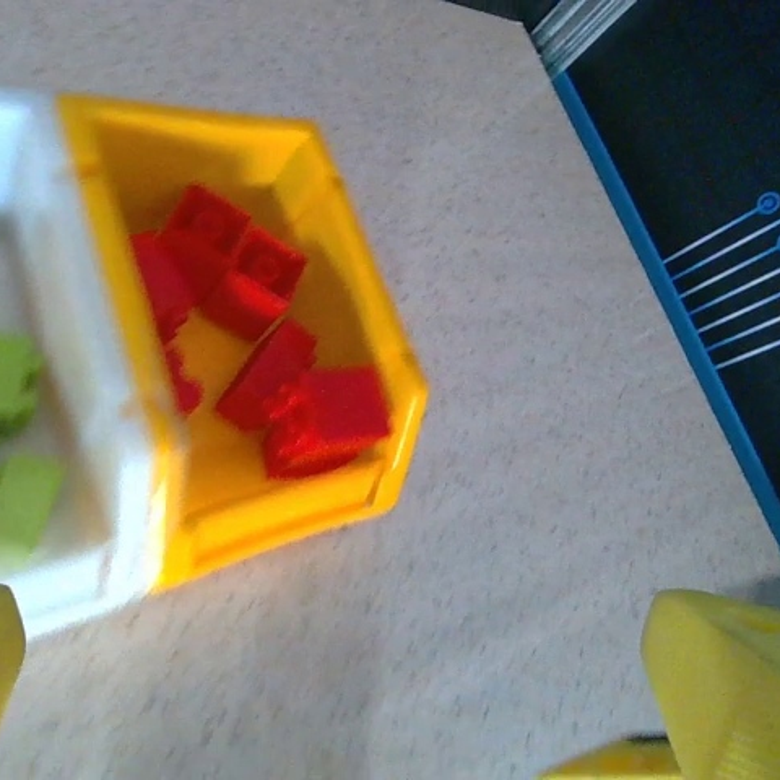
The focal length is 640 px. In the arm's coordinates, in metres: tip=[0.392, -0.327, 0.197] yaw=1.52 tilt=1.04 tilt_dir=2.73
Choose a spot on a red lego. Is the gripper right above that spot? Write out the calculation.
Red lego: pixel (283, 356)
Where the gripper would land: (80, 670)
Error right in the picture ≈ 0.059 m
Error up in the picture ≈ 0.133 m
Picture right, in the arm's axes = (cos(yaw), sin(yaw)) = (cos(1.52), sin(1.52)) = (0.051, 0.999)
Picture up, in the arm's axes = (-sin(yaw), cos(yaw)) = (-0.999, 0.051)
Move = error right · picture right + error up · picture up = 0.059 · (0.051, 0.999) + 0.133 · (-0.999, 0.051) = (-0.130, 0.066) m
New position = tip + move = (0.392, -0.327) + (-0.130, 0.066) = (0.262, -0.261) m
Length of the move = √((-0.130)² + 0.066²) = 0.146 m
Lined up (within 0.02 m)? 0.146 ≥ 0.02, so no
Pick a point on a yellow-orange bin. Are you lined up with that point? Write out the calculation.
Yellow-orange bin: pixel (138, 153)
Where the gripper would land: (80, 670)
Error right in the picture ≈ -0.024 m (as if seen from straight overhead; perspective puts the point's pixel right of the landing spot)
Error up in the picture ≈ 0.190 m
Picture right, in the arm's axes = (cos(yaw), sin(yaw)) = (cos(1.52), sin(1.52)) = (0.051, 0.999)
Picture up, in the arm's axes = (-sin(yaw), cos(yaw)) = (-0.999, 0.051)
Move = error right · picture right + error up · picture up = -0.024 · (0.051, 0.999) + 0.190 · (-0.999, 0.051) = (-0.191, -0.014) m
New position = tip + move = (0.392, -0.327) + (-0.191, -0.014) = (0.201, -0.341) m
Length of the move = √((-0.191)² + (-0.014)²) = 0.192 m
Lined up (within 0.02 m)? 0.192 ≥ 0.02, so no
